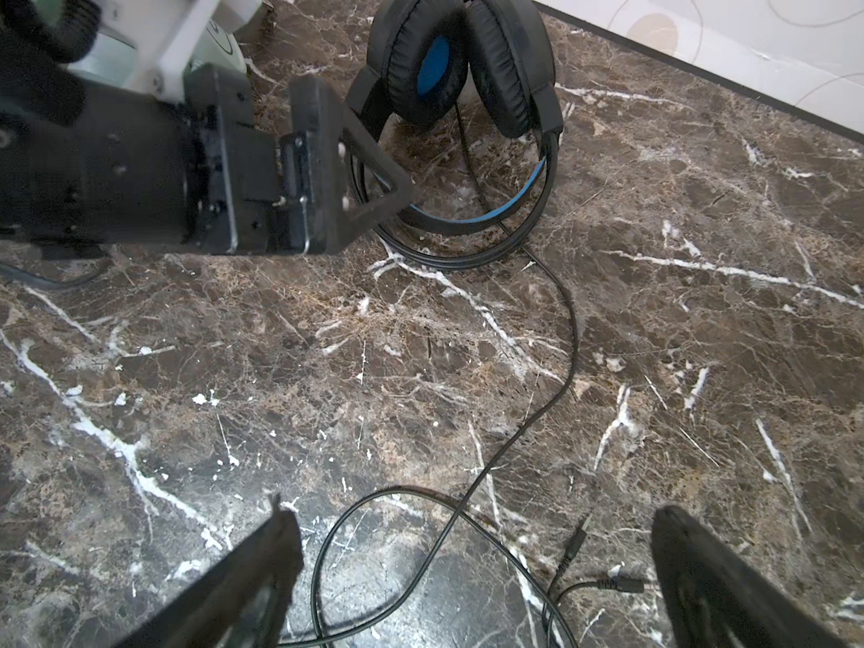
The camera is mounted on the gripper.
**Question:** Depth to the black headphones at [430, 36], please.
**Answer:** approx. 27.7 cm

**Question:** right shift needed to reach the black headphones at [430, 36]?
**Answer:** no

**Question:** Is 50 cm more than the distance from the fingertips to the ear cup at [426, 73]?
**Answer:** yes

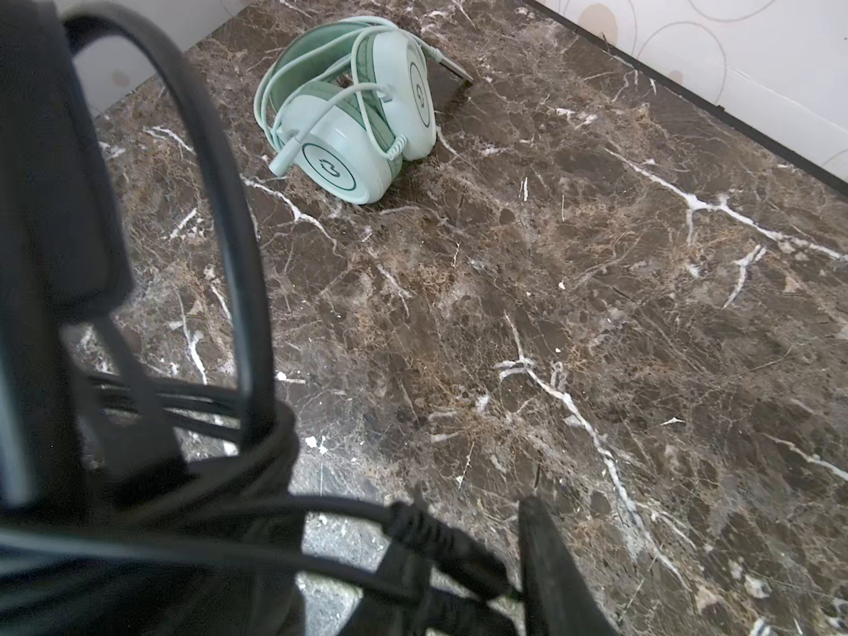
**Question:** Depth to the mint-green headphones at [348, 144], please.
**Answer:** approx. 29.0 cm

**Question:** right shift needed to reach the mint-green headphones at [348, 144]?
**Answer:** no

